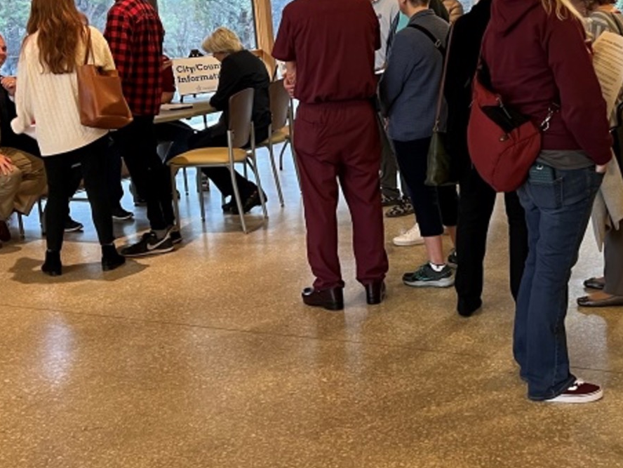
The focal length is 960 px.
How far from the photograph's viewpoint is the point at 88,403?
3434mm

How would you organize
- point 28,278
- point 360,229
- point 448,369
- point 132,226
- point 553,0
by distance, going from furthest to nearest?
point 132,226, point 28,278, point 360,229, point 448,369, point 553,0

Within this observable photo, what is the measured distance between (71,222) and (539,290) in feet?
13.9

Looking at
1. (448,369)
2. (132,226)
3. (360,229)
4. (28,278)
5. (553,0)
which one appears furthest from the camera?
(132,226)

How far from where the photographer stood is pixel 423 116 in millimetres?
4046

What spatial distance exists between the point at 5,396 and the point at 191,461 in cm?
99

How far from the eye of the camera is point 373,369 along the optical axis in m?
3.45

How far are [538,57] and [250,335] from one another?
1795mm

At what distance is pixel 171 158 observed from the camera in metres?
6.05

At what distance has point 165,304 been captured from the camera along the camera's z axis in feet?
14.8

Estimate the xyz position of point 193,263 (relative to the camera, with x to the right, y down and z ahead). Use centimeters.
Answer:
(-61, 15, 523)

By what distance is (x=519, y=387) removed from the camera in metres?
3.16

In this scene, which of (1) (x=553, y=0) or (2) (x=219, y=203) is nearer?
(1) (x=553, y=0)

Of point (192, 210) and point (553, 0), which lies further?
point (192, 210)

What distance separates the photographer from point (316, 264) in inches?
164

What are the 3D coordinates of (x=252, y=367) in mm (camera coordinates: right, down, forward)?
(-205, 482, 3597)

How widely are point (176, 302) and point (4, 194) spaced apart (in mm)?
1952

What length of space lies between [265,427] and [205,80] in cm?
403

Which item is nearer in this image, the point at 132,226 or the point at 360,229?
the point at 360,229

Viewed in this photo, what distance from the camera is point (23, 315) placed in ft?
15.0

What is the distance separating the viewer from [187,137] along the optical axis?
6694 mm

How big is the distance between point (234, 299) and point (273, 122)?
2.31 metres

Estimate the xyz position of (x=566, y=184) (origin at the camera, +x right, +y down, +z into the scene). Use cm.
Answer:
(75, -15, 275)
